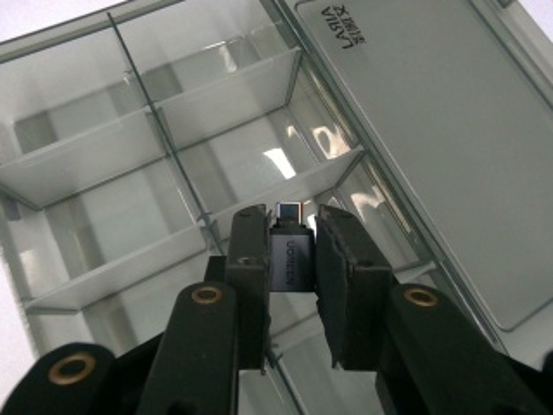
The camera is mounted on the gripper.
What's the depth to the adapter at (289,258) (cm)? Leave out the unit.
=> 9.3
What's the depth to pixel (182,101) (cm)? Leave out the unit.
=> 14.0
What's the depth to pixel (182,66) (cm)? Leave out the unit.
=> 18.6
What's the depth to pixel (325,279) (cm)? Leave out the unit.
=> 8.7
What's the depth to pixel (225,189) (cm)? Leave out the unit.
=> 17.1
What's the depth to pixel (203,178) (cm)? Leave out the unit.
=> 17.1
